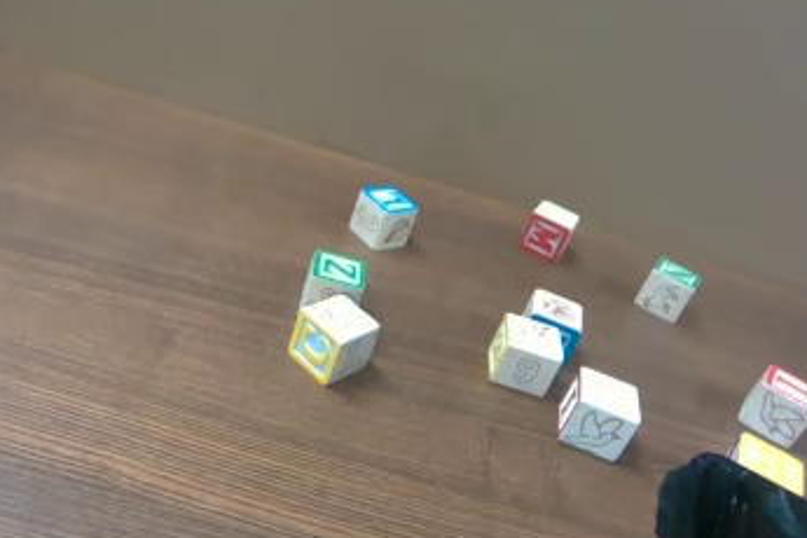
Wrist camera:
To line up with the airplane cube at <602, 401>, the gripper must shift right.
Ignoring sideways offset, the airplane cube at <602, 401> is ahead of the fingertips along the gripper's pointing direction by 9.0 in.
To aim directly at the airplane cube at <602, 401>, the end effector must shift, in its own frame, down.
